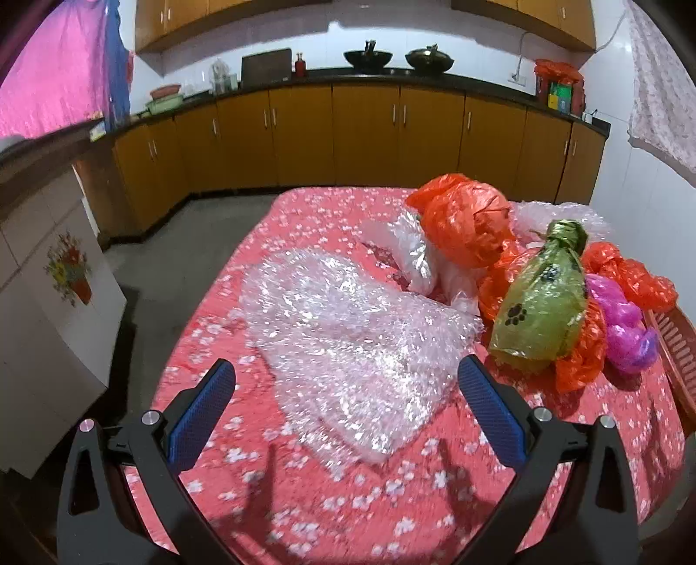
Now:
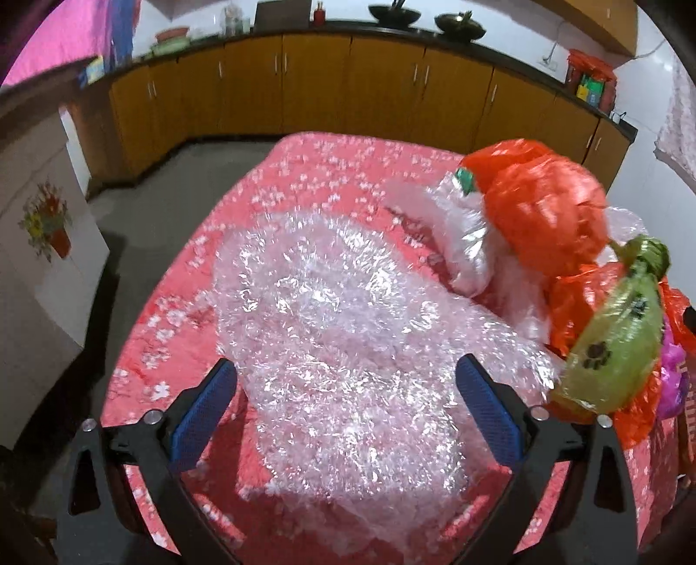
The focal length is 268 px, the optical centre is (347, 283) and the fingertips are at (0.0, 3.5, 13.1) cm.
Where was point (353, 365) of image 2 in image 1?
[335, 339]
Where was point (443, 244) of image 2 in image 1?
[399, 261]
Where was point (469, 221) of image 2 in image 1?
[414, 241]
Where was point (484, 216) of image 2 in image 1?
[423, 236]
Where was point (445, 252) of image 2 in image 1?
[401, 267]
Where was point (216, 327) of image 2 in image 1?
[245, 332]
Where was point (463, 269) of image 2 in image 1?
[413, 276]
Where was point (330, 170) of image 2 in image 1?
[319, 218]
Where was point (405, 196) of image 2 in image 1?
[376, 232]
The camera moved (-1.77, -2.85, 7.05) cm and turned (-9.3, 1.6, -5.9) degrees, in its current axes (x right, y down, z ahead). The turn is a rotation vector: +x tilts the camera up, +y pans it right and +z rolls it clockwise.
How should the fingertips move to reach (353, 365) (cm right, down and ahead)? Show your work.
Match in image 1: (335, 339)
Lens distortion: small
Corrected for the turn = (335, 339) rotated by (9.3, -1.6, 5.9) degrees = (324, 293)
Shift in y = 293 - 365 = -72 px
Pixels from centre = 293 - 283 = 10 px
Depth = (focal length · move down - pixels from centre · move ahead) / shift = (268 · (-2.85) - 10 · 7.05) / (-72) = (-763.8 - 70.5) / (-72) = -834.3 / (-72) = 11.6 cm
Right of the camera ≈ 0.3 cm
Down from the camera ≈ 3.7 cm
Offset = (right, down, depth) - fingertips = (0.3, 3.7, 11.6) - (0.0, 3.5, 13.1) = (0.3, 0.2, -1.5) cm
Between the fingers? yes
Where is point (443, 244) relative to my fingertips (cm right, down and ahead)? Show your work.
Match in image 1: (399, 261)
Lens distortion: too large to triangulate
Depth ≈ 16.4 cm
Right of the camera ≈ 6.2 cm
Down from the camera ≈ -2.6 cm
Offset = (right, down, depth) - fingertips = (6.2, -2.6, 16.4) - (0.0, 3.5, 13.1) = (6.2, -6.1, 3.3) cm
Between the fingers? no
